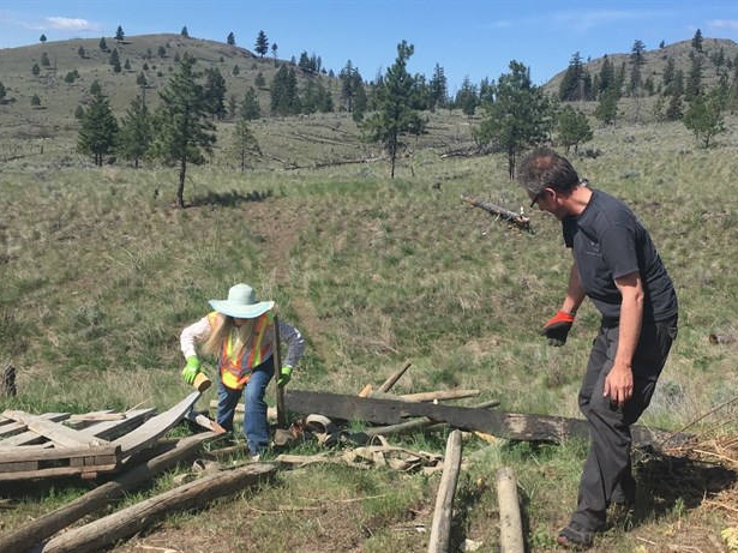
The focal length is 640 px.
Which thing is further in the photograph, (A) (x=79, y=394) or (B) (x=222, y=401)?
(A) (x=79, y=394)

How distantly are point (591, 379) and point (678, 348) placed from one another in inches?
419

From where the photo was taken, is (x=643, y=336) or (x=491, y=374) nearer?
(x=643, y=336)

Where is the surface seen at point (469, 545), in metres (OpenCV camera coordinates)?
(0.62, 1.65, 3.93)

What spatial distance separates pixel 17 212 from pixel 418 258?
622 inches

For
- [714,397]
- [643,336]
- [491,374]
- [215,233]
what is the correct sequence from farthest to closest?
1. [215,233]
2. [491,374]
3. [714,397]
4. [643,336]

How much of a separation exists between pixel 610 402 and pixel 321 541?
6.56ft

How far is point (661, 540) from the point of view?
386 cm

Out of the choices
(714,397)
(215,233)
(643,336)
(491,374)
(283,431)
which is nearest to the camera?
(643,336)

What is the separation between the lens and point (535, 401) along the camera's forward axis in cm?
947

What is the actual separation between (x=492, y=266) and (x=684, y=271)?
6.01 m

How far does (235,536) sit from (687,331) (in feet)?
45.0

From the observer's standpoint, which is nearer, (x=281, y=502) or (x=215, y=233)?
(x=281, y=502)

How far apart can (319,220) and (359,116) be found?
53997 mm

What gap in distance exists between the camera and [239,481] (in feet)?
15.5

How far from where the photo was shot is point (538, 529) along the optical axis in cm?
407

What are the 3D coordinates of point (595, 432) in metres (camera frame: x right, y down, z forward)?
(1.39, 0.96, 3.90)

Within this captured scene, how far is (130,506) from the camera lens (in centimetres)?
440

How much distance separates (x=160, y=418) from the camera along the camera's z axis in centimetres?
572

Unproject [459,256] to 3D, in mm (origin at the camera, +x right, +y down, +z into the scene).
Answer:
(3176, -720, 22546)

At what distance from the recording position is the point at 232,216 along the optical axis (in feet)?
85.1

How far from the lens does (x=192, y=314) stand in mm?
18111

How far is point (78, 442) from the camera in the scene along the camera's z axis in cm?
498
